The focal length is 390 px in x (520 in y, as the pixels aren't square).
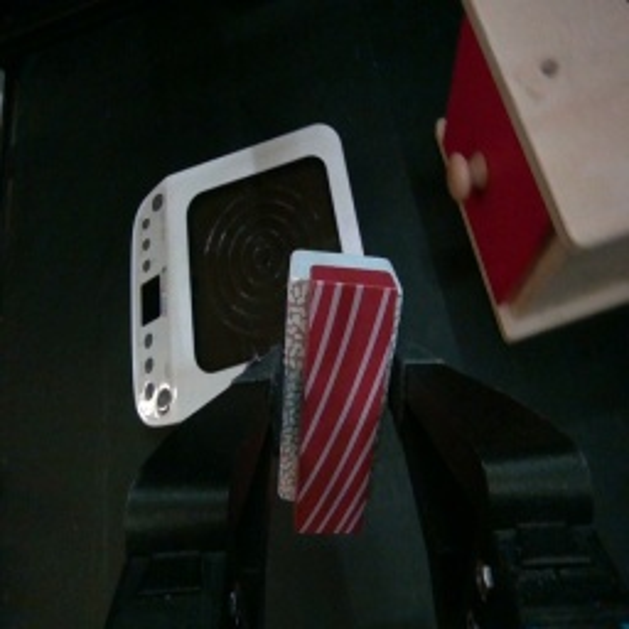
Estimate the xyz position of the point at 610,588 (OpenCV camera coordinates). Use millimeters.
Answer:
(50, 34, 64)

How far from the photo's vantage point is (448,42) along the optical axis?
0.320 m

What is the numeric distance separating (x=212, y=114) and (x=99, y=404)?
0.216 metres

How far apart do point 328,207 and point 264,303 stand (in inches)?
2.94

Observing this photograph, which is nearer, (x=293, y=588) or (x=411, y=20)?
(x=293, y=588)

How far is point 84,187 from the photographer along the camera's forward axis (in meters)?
0.372

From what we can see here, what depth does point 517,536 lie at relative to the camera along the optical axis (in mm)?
71

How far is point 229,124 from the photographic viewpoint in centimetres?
35.2

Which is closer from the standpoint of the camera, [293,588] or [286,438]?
[286,438]

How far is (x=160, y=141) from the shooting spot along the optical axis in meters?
0.367

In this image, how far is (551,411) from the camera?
22.7 centimetres

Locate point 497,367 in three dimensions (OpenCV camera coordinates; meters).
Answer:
(0.115, 0.024, 0.241)

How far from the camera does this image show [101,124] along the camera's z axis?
0.393 m

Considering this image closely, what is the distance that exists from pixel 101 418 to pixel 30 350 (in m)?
0.097

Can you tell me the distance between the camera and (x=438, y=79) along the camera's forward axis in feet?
1.023

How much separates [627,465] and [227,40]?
411 mm

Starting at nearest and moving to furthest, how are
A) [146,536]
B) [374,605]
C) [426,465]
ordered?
[146,536], [426,465], [374,605]

